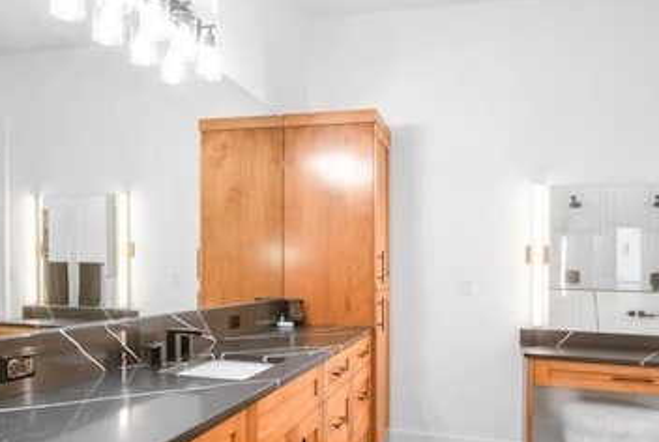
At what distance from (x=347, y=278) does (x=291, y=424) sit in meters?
1.35

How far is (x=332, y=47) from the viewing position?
3813 millimetres

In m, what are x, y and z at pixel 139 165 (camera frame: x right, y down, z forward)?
(-0.76, -0.22, 2.15)

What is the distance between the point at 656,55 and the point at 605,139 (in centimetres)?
58

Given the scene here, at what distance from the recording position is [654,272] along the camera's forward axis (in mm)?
3252

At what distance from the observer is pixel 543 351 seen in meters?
3.09

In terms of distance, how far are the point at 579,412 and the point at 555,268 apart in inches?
34.2

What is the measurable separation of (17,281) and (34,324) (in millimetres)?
147

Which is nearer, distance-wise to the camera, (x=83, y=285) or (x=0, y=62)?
(x=0, y=62)

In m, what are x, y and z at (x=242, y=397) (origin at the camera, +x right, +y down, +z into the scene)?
(-0.26, 0.53, 1.57)

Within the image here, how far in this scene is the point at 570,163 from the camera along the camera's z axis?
3388mm

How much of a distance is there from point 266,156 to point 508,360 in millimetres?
2002

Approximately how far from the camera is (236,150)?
9.76 ft

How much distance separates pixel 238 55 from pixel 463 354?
2308 mm

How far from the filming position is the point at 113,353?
1938mm

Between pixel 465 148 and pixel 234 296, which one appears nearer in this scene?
pixel 234 296

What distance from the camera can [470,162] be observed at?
353cm

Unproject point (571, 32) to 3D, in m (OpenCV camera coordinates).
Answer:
(1.54, -1.19, 3.41)

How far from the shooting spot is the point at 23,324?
1647 mm

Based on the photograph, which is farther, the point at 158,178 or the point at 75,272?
the point at 158,178

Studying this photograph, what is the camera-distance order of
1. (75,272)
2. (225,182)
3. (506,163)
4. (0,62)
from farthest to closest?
(506,163), (225,182), (75,272), (0,62)

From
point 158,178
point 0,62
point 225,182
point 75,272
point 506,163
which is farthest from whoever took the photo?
point 506,163

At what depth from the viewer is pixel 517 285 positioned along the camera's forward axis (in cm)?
341
